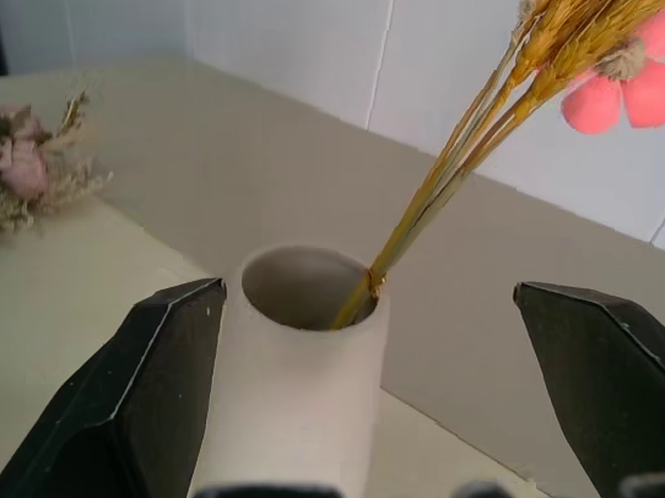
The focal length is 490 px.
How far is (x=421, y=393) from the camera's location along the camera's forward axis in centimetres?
34.1

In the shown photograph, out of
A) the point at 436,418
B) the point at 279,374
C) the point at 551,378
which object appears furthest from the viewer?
the point at 436,418

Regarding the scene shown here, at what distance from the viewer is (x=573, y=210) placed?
0.598 meters

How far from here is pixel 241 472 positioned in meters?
0.195

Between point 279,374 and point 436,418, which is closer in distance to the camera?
point 279,374

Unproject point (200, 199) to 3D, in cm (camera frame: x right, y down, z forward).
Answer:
(-13.9, -5.3, 51.1)

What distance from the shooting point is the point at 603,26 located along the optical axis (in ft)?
0.417

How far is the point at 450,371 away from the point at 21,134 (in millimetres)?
397

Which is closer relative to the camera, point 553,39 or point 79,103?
point 553,39

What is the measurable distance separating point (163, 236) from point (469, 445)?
309mm

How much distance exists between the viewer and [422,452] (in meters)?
0.301

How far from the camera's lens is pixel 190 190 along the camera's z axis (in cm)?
52.2

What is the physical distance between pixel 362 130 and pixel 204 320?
717mm

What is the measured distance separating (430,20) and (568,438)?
0.627m

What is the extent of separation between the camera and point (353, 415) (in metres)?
0.182

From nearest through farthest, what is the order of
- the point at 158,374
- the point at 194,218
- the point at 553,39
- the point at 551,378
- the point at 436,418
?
the point at 158,374, the point at 551,378, the point at 553,39, the point at 436,418, the point at 194,218

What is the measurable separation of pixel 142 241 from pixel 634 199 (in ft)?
1.774

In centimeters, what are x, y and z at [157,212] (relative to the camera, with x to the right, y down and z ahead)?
(-17.2, -3.6, 47.5)

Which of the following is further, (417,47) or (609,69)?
(417,47)

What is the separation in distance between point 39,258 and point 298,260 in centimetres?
29.6

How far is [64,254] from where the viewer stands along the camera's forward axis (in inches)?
15.61

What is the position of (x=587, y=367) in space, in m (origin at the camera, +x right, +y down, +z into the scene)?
(0.042, 0.019, 0.079)

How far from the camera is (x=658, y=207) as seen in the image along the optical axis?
0.550m
